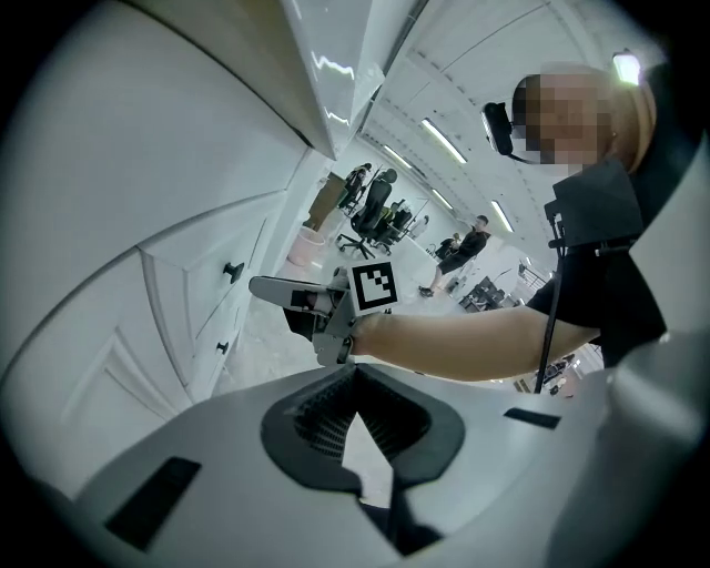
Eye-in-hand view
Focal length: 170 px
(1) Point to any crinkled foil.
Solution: I'd need a view that shows the crinkled foil, and this one doesn't.
(2) At what distance from the camera does the spot at (x=332, y=234) appear? Report lengths in feet. No need to be exact.
Solution: 9 feet.
(3) Find a knob and give the pixel.
Solution: (x=233, y=270)
